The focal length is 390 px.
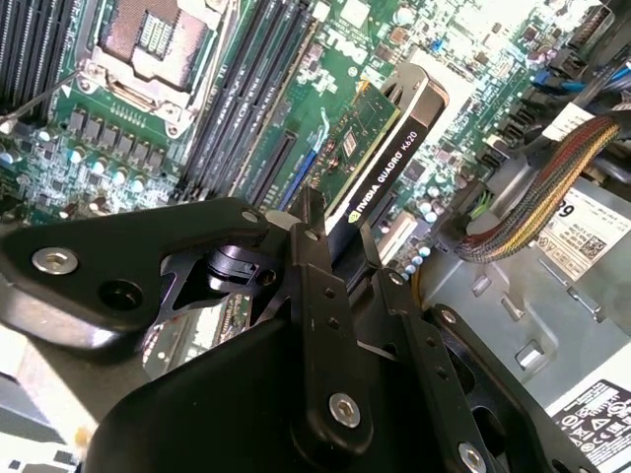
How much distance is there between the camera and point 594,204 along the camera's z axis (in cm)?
20.1

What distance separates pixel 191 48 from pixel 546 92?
0.215 metres

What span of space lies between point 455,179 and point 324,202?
163mm

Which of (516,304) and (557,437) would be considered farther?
(516,304)

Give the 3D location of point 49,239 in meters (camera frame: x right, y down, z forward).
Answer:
(-0.046, 0.001, 0.067)

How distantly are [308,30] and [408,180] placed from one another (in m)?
0.117

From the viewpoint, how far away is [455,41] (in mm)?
232

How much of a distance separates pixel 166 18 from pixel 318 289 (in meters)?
0.205

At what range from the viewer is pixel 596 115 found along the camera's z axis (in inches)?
7.83

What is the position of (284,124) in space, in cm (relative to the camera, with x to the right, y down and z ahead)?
(-1.9, -7.2, 25.2)

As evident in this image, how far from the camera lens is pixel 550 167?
0.649 ft

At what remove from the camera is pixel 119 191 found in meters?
0.270

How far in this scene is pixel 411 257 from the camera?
0.967ft

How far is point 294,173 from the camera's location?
0.879 ft

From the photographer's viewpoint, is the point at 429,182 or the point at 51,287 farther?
the point at 429,182

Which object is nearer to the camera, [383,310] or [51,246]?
[51,246]

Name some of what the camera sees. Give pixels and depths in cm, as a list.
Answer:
- gpu (381, 149): 12.3 cm

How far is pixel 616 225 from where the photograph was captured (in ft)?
0.609
